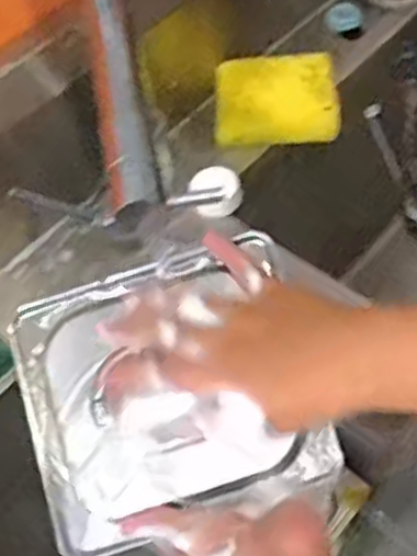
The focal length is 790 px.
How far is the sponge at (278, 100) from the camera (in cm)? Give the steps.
Opposite edges: (215, 99), (340, 99)
Actual size: about 11.2 cm
Size in the image = 340 - 215 = 125 px
Depth = focal length * actual size / size in the image = 790 * 11.2 / 125 = 70.8 cm
